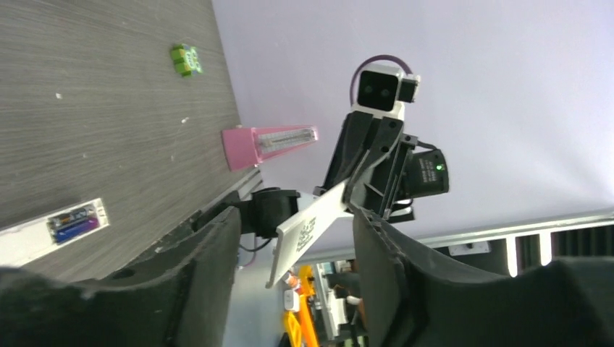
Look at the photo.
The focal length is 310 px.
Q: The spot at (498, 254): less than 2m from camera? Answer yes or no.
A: Yes
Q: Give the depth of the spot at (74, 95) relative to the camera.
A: 0.326m
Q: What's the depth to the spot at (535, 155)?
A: 0.796m
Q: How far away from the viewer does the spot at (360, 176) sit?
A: 0.247m
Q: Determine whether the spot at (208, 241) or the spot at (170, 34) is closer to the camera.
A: The spot at (208, 241)
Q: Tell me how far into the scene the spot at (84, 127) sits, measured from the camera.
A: 0.330m
